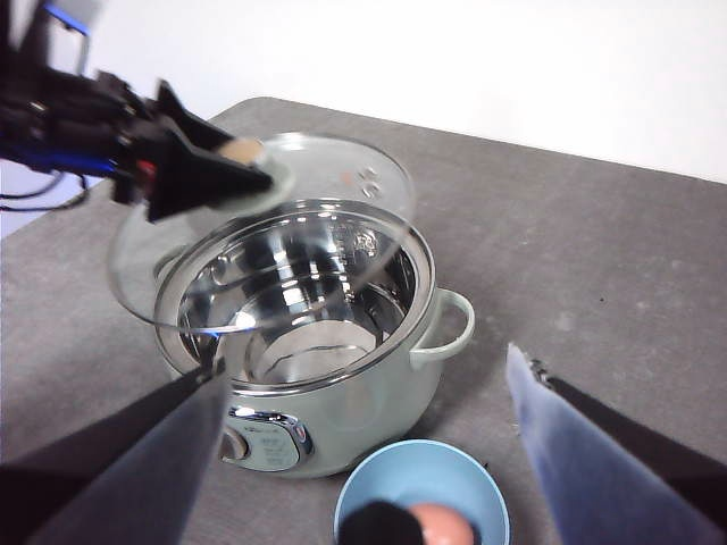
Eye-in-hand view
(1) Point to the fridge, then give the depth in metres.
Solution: I can't find the fridge in this picture.
(2) Would you say the plate sits under 0.26 m away from the camera? Yes or no?
Solution: no
(3) Point to an empty steel pot.
Solution: 308,308
(4) Can you tell me which is farther away, the point at 286,97 or the point at 97,387?
Solution: The farther one is the point at 286,97.
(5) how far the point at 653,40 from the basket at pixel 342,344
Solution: No basket in view, so I can't say.
